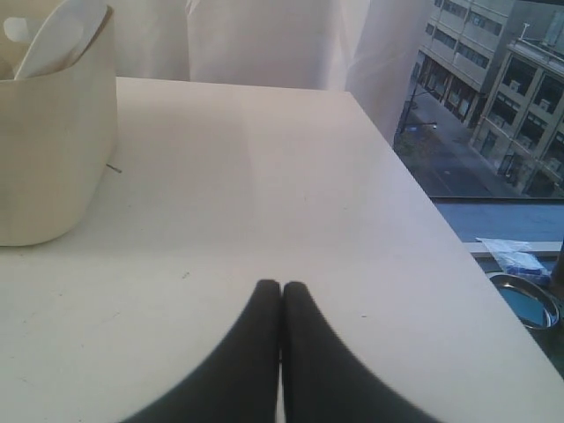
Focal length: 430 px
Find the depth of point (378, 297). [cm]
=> approximately 34.3 cm
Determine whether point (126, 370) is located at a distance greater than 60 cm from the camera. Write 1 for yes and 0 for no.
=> 0
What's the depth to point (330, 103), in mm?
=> approximately 667 mm
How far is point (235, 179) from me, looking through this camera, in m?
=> approximately 0.461 m
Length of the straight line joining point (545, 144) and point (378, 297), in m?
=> approximately 2.100 m
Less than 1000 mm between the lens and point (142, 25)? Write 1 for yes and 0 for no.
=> 1
